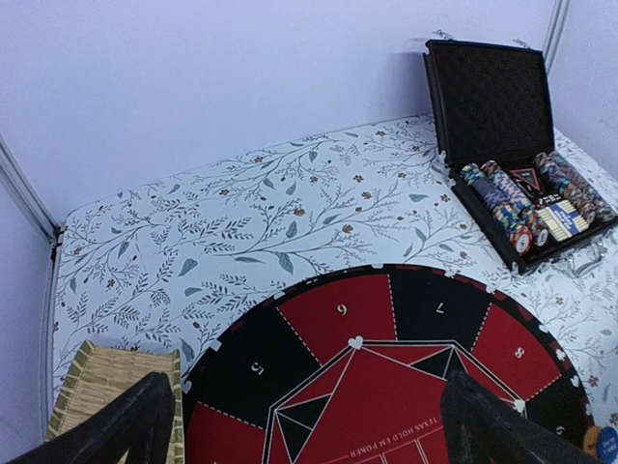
depth of pixel (x=513, y=75)
477 mm.
What's the distance to pixel (x=116, y=208) from the camera position?
489 mm.
How far from the camera would you say pixel (x=188, y=287) is?
390 mm.
depth from camera for pixel (x=417, y=137)
593 mm.
Depth to pixel (x=448, y=285), please.
379 mm.
